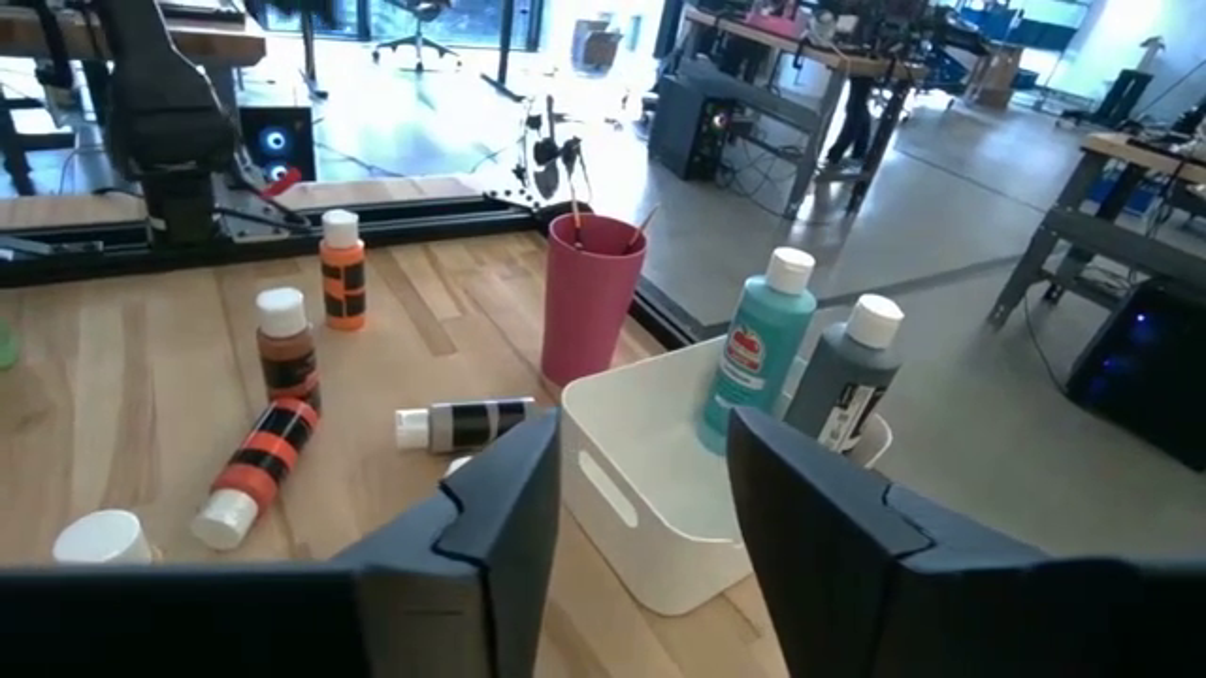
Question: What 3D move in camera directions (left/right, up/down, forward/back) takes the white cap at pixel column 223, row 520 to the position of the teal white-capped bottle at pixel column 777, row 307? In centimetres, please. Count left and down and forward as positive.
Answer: -32.0, -11.8, 7.3

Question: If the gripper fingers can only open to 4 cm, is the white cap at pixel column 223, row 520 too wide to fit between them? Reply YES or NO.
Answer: NO.

